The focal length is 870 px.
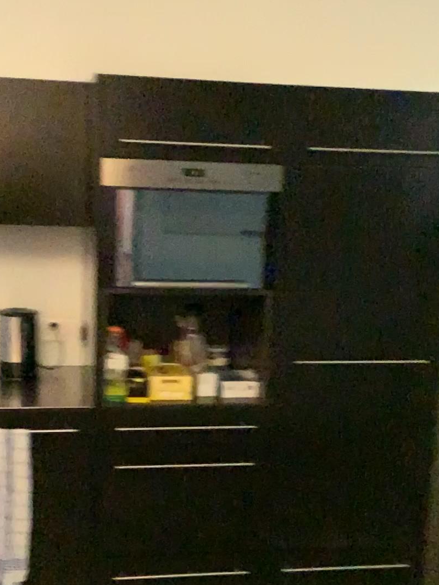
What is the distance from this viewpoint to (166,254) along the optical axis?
268cm

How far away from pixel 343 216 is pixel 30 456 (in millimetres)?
1234

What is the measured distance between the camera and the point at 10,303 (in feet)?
10.5

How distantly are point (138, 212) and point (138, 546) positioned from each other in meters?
1.08

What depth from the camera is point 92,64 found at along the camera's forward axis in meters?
3.14

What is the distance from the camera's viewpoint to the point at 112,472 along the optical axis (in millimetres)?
2736

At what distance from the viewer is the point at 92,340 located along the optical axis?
2.72 m

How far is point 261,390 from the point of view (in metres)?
2.82

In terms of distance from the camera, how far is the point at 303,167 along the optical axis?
9.00 ft

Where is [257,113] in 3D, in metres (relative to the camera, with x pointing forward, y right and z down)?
(2.69, 0.11, -0.53)

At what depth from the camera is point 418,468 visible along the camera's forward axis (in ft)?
9.78

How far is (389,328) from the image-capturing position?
2885mm

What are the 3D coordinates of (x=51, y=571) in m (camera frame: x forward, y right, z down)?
(2.74, -0.54, 0.90)

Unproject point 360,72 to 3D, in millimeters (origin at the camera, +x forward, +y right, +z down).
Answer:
(3361, 524, -814)

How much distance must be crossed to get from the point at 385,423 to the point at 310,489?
335mm
